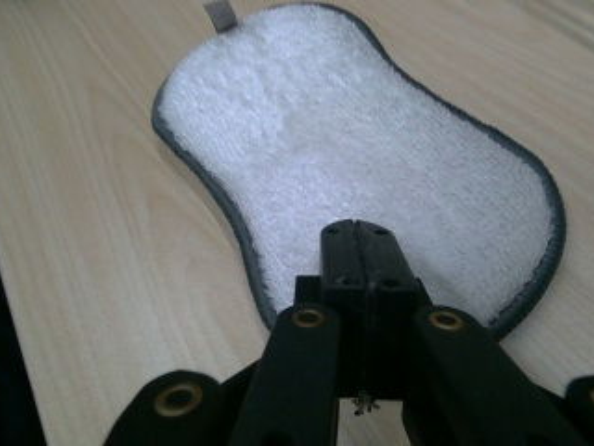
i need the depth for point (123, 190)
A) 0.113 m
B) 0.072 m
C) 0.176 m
C

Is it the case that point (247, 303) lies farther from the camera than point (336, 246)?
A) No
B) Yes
B

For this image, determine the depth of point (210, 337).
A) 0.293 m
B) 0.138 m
B

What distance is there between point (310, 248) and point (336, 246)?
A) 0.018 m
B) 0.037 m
B

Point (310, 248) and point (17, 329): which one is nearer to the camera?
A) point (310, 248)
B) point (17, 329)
A

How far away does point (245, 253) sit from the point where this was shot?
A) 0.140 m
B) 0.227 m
A

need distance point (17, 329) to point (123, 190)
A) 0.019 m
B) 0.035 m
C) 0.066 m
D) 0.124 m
C

